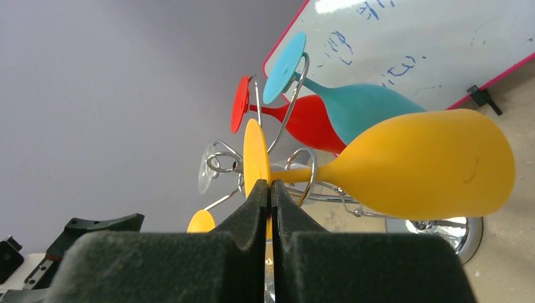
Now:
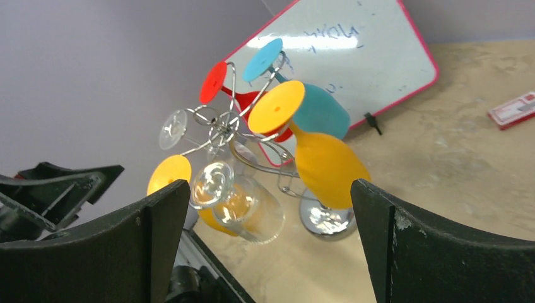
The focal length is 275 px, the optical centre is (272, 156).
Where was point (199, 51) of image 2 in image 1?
[245, 49]
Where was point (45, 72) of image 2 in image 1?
[109, 114]
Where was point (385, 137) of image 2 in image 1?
[508, 117]
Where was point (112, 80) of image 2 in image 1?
[166, 105]
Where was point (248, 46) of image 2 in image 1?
[291, 32]
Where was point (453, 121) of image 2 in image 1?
out of view
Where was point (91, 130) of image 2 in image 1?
[160, 158]
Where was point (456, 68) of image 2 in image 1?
out of view
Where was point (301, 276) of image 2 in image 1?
out of view
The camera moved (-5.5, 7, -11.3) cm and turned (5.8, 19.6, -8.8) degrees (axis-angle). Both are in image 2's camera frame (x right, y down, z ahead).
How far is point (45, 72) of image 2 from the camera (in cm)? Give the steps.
Match in image 1: (109, 114)
Lens distortion: small
Corrected for the turn = (109, 114) rotated by (-5.8, -19.6, 8.8) degrees = (-42, 92)
Disparity in x = -42 - 45 = -87 px
Pixels from centre = -42 - 272 = -314 px
Depth = (focal length * move right - pixels from centre * move ahead) / disparity = (275 * (-5.5) - (-314) * (-11.3)) / (-87) = (-1512.5 - 3548.2) / (-87) = -5060.7 / (-87) = 58.2 cm
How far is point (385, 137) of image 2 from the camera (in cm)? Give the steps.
Match in image 1: (508, 117)
Lens distortion: small
Corrected for the turn = (508, 117) rotated by (-5.8, -19.6, 8.8) degrees = (378, 173)
Disparity in y = 173 - 137 = 36 px
Pixels from centre = 173 - 156 = 17 px
Depth = (focal length * move down - pixels from centre * move ahead) / disparity = (275 * 7 - 17 * (-11.3)) / 36 = (1925 - (-192.1)) / 36 = 2117.1 / 36 = 58.8 cm
